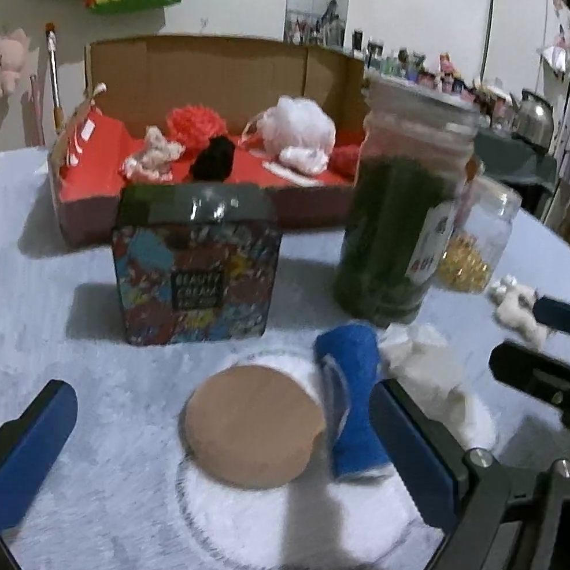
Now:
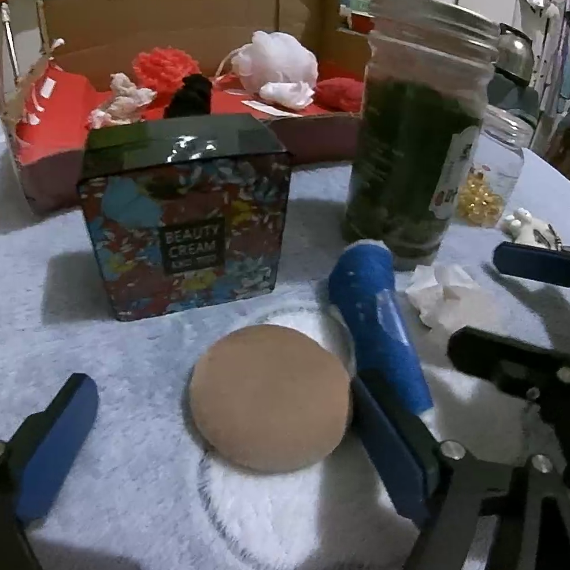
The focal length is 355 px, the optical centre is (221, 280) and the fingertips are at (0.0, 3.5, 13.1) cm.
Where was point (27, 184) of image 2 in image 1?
[63, 219]
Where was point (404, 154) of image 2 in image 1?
[386, 225]
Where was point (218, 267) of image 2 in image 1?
[217, 310]
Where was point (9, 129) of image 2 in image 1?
[54, 169]
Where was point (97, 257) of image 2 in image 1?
[119, 289]
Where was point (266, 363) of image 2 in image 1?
[249, 395]
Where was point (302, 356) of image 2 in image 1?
[280, 392]
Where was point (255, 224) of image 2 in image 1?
[249, 277]
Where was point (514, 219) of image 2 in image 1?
[500, 286]
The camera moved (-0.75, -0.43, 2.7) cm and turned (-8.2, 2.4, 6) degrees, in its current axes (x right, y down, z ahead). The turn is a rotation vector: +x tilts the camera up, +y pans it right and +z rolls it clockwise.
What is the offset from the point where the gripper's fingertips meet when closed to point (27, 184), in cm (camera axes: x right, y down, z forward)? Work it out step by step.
Match in image 1: (63, 219)
Lens distortion: too large to triangulate
Estimated depth ~ 16.5 cm
Right of the camera ~ -10.4 cm
Down from the camera ~ -5.1 cm
From the fingertips = (right, down, depth) - fingertips = (-10.4, -5.1, 16.5) - (0.0, 3.5, 13.1) = (-10.4, -8.6, 3.4) cm
Between the fingers? no
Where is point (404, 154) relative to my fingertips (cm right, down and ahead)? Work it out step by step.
Match in image 1: (386, 225)
Lens distortion: too large to triangulate
Estimated depth ~ 12.4 cm
Right of the camera ~ 7.4 cm
Down from the camera ~ -5.1 cm
From the fingertips = (right, down, depth) - fingertips = (7.4, -5.1, 12.4) - (0.0, 3.5, 13.1) = (7.4, -8.6, -0.7) cm
Between the fingers? no
